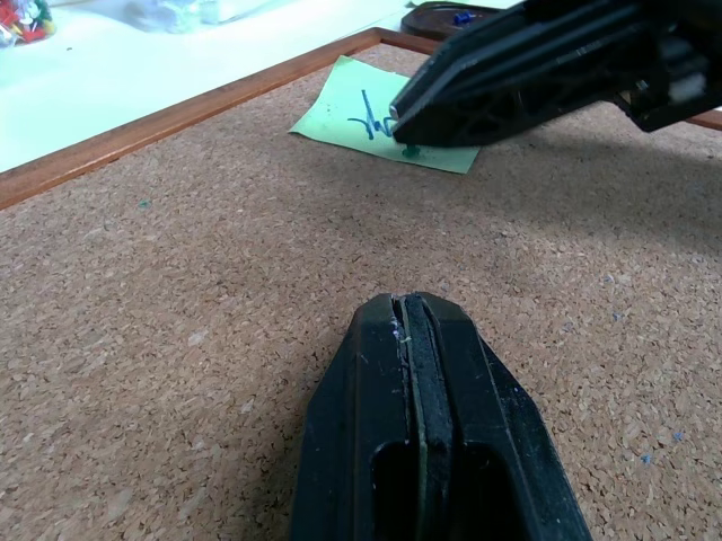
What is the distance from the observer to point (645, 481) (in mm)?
89

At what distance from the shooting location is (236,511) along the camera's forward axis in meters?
0.082

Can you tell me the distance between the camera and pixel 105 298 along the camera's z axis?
11.9 centimetres

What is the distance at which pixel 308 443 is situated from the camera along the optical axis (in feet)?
0.201

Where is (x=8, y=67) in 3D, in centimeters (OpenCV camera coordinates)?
(-21.4, -12.5, 26.4)

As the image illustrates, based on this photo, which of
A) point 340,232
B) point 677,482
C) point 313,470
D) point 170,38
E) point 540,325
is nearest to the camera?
point 313,470

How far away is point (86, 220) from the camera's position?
0.143 m

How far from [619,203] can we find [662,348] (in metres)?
0.067

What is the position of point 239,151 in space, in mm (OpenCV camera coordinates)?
(-49, -48, 177)

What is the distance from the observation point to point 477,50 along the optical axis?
134mm

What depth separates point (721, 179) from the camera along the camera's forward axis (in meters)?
0.175

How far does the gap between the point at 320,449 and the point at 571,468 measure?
0.195 ft

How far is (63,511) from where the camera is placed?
8.1cm

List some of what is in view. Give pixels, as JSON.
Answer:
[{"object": "small green pushpin", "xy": [408, 148]}]

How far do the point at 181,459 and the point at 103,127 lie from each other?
0.608ft

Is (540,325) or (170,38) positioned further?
(170,38)

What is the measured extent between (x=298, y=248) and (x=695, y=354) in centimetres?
11.1

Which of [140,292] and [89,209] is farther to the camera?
[89,209]
